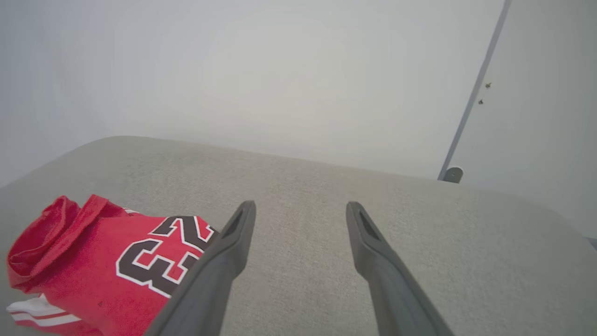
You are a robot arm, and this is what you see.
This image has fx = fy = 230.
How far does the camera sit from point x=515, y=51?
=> 42.8 cm, roughly.
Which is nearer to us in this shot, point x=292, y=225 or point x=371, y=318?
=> Point x=371, y=318, it seems.
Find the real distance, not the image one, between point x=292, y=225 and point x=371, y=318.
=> Looks like 13.8 cm.
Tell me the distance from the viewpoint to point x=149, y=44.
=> Around 60.0 cm.
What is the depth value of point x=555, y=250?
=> Somewhere near 28.0 cm.
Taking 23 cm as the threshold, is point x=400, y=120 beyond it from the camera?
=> Yes
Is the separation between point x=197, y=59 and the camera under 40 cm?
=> No
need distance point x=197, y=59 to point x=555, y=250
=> Close to 78.1 cm.
